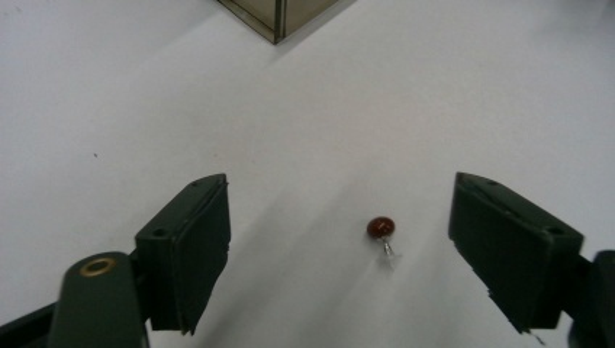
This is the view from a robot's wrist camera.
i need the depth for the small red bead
12.3 cm
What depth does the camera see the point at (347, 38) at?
18.4 cm
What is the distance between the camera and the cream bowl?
no cream bowl in this image
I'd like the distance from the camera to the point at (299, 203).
13.5 cm
